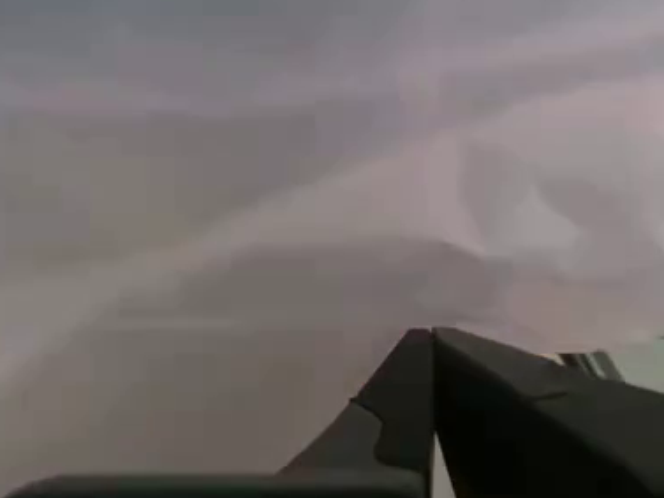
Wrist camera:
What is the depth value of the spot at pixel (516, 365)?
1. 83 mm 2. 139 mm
1. 83 mm
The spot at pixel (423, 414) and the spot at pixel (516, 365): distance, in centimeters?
2.0 cm
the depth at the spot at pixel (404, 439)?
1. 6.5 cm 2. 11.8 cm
1. 6.5 cm
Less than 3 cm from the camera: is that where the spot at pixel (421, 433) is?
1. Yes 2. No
2. No
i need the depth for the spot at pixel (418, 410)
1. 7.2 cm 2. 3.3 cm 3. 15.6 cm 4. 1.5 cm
1. 7.2 cm
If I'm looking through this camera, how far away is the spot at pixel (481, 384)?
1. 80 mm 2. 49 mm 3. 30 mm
1. 80 mm
